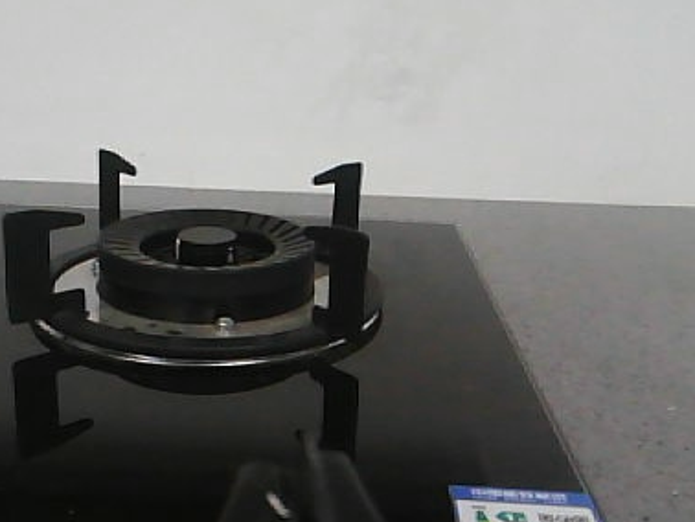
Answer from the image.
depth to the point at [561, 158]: 744 mm.
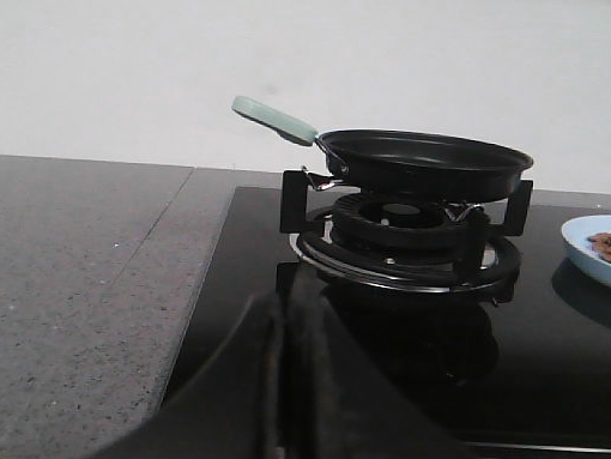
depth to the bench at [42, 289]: 381 mm.
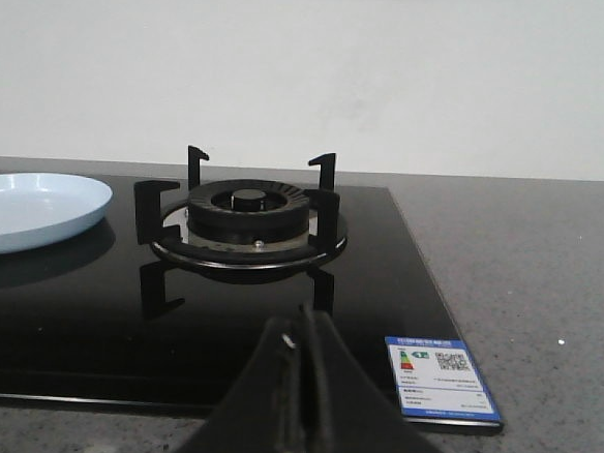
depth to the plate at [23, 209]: 483 mm.
